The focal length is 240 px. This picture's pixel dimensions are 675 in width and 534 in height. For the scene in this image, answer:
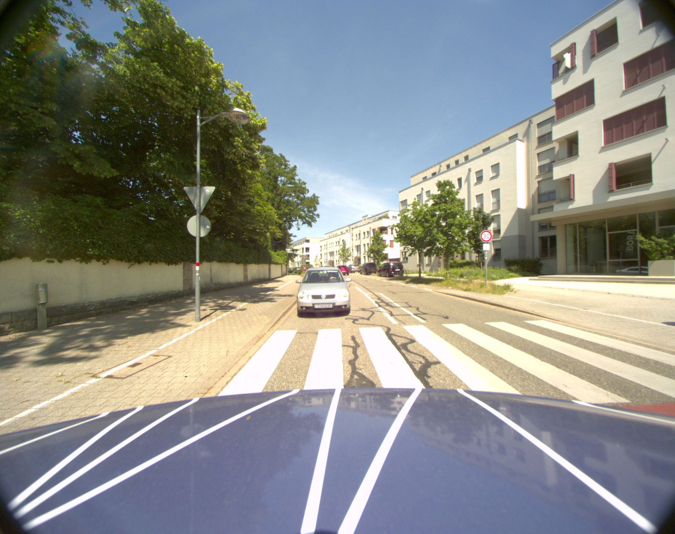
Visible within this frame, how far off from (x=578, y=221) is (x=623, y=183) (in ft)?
14.2

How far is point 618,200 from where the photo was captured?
1407cm

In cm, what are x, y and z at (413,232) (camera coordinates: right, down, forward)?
(519, -257, 1644)

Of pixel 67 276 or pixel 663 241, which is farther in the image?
pixel 663 241

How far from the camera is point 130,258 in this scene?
7711mm

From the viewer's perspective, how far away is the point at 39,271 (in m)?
5.79

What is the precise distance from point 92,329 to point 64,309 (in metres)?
0.98

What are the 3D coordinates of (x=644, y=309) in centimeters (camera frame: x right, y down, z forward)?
(913, 118, 708)

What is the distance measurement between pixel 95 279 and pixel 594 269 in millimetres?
47016

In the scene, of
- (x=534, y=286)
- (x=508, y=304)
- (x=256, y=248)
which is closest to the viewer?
(x=508, y=304)

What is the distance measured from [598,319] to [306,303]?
768cm

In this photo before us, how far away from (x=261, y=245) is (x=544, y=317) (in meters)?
21.2

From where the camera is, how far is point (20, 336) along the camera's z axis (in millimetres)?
5397

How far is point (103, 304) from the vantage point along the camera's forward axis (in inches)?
281

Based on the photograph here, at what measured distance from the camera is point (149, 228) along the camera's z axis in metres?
8.58

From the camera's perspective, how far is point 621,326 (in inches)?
219

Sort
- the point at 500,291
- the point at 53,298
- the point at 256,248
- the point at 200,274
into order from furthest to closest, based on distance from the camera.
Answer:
the point at 256,248 > the point at 200,274 > the point at 500,291 > the point at 53,298

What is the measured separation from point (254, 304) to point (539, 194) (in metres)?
29.4

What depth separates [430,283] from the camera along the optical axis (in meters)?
16.3

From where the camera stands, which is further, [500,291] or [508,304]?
[500,291]

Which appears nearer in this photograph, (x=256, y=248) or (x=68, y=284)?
(x=68, y=284)

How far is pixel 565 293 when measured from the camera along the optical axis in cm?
1057

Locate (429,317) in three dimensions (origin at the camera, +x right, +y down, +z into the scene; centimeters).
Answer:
(268, 142, 704)
